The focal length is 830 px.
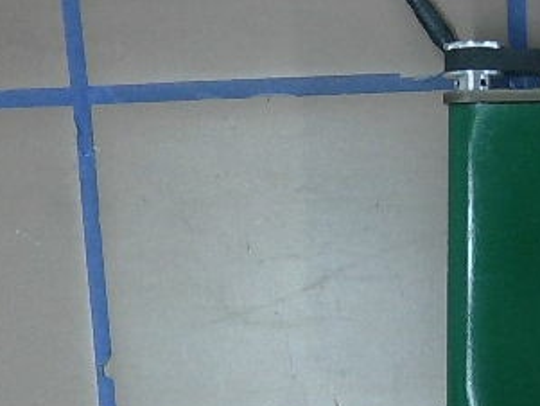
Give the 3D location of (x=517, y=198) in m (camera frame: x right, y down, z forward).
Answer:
(0.111, -0.003, 0.366)

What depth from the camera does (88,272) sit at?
491mm

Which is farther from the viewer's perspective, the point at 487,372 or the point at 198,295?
the point at 198,295

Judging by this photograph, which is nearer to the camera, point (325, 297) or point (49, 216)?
point (325, 297)

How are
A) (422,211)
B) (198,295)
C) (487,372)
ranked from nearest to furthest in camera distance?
(487,372) → (422,211) → (198,295)

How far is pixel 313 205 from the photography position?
460mm

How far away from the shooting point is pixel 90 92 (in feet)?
1.585

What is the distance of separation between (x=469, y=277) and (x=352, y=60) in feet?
0.465

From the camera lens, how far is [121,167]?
482 mm

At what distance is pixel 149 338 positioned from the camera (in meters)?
0.486

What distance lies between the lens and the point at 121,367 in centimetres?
49.1

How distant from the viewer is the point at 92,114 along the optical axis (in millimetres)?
484

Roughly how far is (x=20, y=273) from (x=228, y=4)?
0.632ft

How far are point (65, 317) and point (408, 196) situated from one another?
20.9 cm

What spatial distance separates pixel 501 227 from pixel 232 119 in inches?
6.60

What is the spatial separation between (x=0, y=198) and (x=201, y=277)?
0.400 feet

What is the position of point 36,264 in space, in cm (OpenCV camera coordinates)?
(-13.1, 3.6, 49.8)

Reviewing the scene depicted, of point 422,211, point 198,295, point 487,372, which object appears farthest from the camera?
point 198,295

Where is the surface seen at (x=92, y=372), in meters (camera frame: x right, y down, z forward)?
(-0.102, 0.099, 0.495)

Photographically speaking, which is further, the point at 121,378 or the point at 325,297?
the point at 121,378

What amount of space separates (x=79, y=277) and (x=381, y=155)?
0.608 feet

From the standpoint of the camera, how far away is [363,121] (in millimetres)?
451

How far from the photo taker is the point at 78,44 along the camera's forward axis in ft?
1.584
